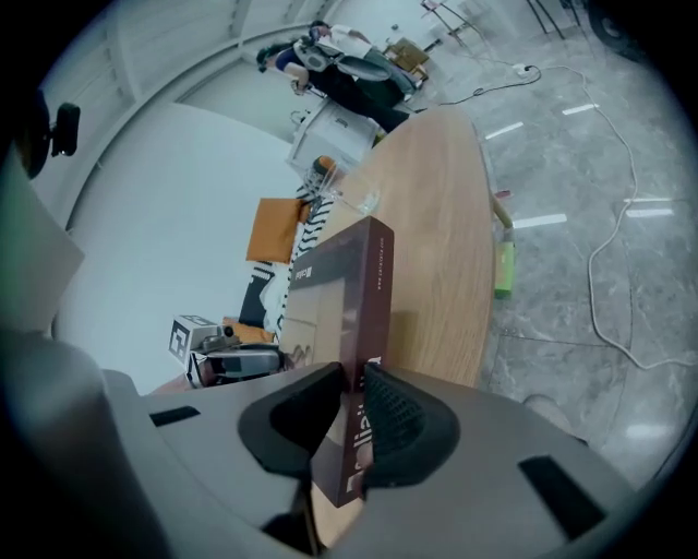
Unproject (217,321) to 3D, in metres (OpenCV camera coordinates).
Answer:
(-1.106, 0.318, 1.124)

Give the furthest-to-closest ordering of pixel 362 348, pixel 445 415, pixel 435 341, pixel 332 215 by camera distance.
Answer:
pixel 332 215 > pixel 435 341 > pixel 362 348 > pixel 445 415

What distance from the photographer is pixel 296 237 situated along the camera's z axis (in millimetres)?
1204

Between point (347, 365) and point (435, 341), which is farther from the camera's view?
point (435, 341)

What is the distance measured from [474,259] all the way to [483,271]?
14mm

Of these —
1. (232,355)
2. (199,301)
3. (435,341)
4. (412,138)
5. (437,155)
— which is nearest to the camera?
(435,341)

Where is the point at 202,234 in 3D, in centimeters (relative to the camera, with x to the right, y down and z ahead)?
(-123.9, -40.6, 106.3)

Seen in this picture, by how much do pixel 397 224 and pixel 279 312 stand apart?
1.054 metres

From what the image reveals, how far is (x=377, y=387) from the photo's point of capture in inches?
3.45

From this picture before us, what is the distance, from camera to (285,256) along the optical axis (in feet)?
3.822

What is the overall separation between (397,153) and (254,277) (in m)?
1.323

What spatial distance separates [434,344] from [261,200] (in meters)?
1.580

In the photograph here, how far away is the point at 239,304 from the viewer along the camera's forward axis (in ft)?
4.027

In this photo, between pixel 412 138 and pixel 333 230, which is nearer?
pixel 412 138

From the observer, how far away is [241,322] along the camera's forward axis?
1198 millimetres

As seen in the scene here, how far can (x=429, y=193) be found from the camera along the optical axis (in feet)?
0.633

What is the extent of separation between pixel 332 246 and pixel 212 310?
150.9cm

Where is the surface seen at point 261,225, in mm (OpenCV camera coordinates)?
(-729, -464, 1194)

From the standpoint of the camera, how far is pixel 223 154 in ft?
3.582

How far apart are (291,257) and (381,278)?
118.5 centimetres

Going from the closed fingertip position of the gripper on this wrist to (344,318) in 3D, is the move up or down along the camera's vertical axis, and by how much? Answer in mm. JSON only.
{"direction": "up", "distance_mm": 28}

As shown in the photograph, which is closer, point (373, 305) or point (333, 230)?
point (373, 305)

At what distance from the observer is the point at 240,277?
1238 millimetres

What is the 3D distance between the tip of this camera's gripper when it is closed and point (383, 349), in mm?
30

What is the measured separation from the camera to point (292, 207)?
1175mm

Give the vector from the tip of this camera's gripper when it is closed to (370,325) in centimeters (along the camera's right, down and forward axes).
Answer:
(1.9, -2.4, 0.1)

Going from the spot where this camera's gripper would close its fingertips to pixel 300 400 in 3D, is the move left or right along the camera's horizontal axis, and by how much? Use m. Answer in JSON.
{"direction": "left", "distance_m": 0.019}
